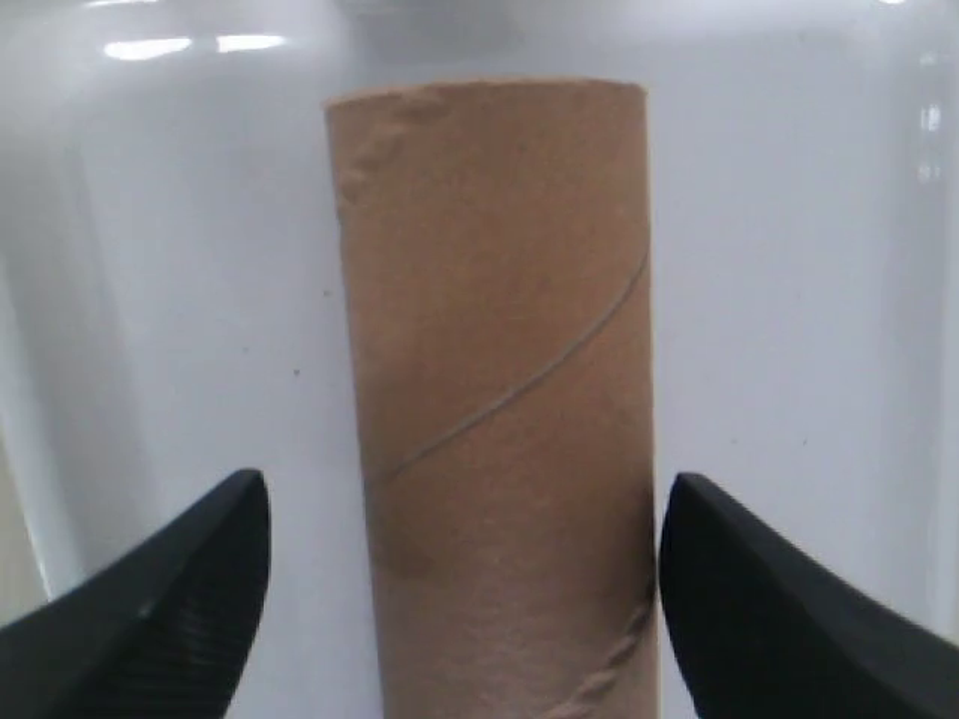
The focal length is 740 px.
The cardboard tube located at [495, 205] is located 56 mm from the end effector's fingertips.
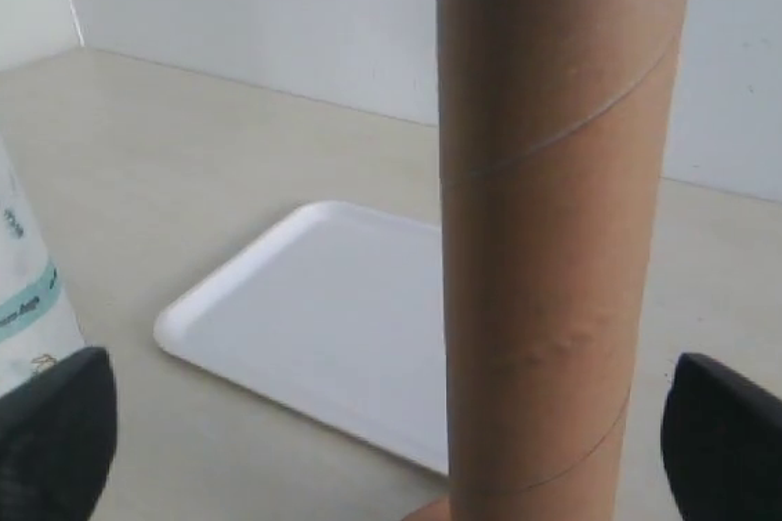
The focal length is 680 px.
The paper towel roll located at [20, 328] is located 329 mm from the end effector's fingertips.
